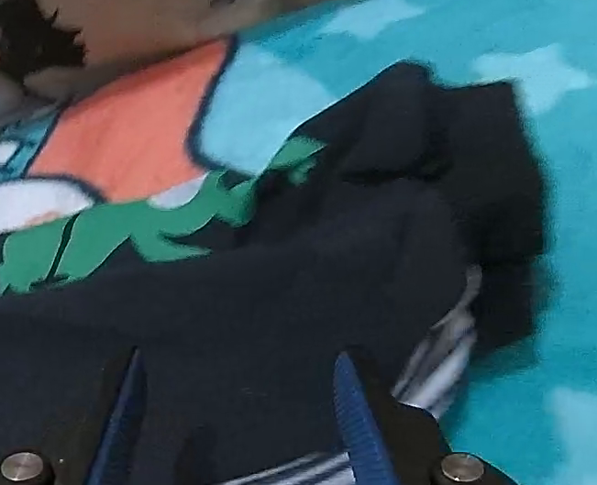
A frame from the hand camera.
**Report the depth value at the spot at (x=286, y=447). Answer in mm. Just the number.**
128

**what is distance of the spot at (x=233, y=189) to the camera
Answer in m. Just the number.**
0.225

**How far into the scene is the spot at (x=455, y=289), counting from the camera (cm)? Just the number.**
12.1

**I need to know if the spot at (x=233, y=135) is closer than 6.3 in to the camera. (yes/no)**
No

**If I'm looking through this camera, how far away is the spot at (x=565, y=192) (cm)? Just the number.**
17.8

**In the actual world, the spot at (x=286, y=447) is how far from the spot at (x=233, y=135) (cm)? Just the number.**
18.0

